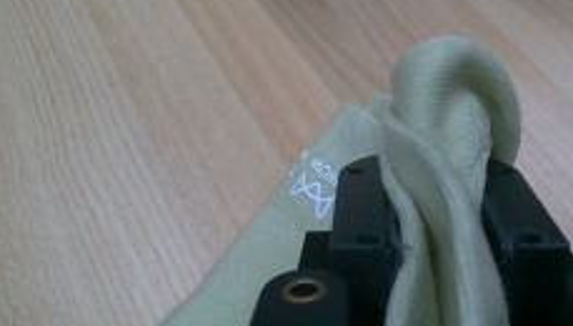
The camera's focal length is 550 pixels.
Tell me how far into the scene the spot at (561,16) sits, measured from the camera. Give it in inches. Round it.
6 inches.
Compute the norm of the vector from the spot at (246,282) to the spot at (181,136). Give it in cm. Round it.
6 centimeters.
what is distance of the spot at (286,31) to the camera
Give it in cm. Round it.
17 centimeters.
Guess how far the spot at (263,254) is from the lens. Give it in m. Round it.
0.11 meters.
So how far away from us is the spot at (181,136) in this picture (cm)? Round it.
16 centimeters.
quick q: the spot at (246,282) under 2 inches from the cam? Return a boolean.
False
